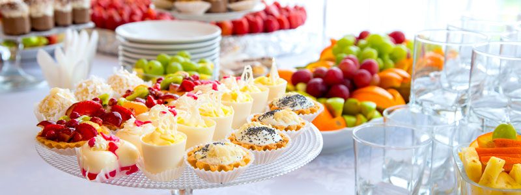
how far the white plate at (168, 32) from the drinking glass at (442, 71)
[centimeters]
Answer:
approximately 53.2 centimetres
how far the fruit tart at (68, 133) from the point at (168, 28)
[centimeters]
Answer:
approximately 59.9 centimetres
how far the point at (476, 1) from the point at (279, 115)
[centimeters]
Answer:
approximately 102.5 centimetres
